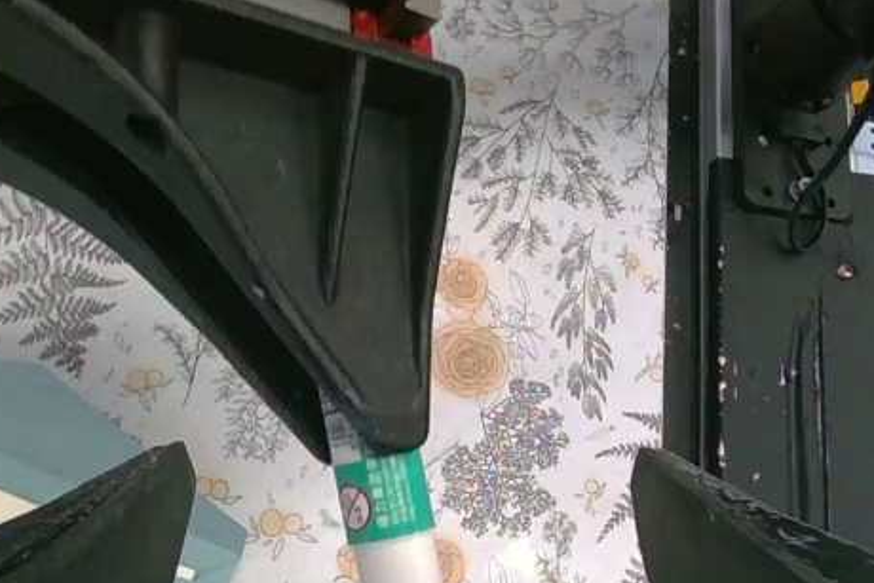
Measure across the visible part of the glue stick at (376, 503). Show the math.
Real size: about 1.9 cm
Endpoints: (340, 510), (428, 493)
Apparent size = sqrt((428 - 340)^2 + (510 - 493)^2) = 90 px
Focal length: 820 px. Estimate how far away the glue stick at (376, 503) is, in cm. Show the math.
Distance from the camera = focal length * real size / apparent size = 820 * 1.9 / 90 = 17.3 cm
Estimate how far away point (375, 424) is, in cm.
16.5
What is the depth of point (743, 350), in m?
0.452
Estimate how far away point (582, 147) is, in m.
0.467
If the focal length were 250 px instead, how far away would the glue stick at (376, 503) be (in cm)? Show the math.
Distance from the camera = focal length * real size / apparent size = 250 * 1.9 / 90 = 5.3 cm
